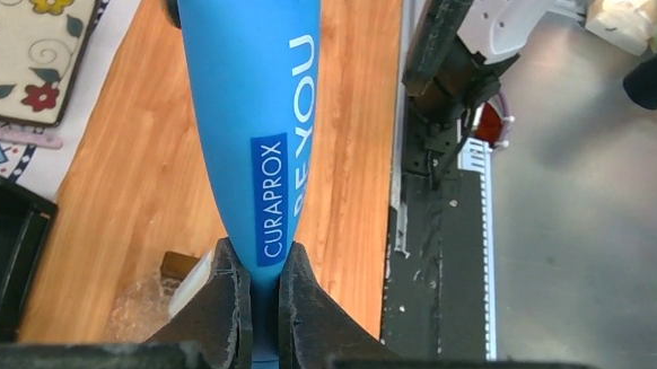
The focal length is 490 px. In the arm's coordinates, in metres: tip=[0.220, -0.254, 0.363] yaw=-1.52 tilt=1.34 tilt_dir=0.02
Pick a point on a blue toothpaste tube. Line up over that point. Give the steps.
Blue toothpaste tube: pixel (253, 88)
Going straight down, the gripper lands at: (267, 251)
Error right in the picture ~ -0.013 m
Error up in the picture ~ 0.010 m
Picture right, in the arm's axes = (cos(yaw), sin(yaw)) = (cos(-1.52), sin(-1.52)) = (0.051, -0.999)
Picture up, in the arm's axes = (-sin(yaw), cos(yaw)) = (0.999, 0.051)
Move = error right * picture right + error up * picture up = -0.013 * (0.051, -0.999) + 0.010 * (0.999, 0.051) = (0.009, 0.013) m
Goal = tip + move = (0.220, -0.254) + (0.009, 0.013) = (0.229, -0.241) m
Distance to move = sqrt(0.009**2 + 0.013**2) = 0.016 m
Lined up before the move (within 0.02 m)? 0.016 < 0.02, so yes
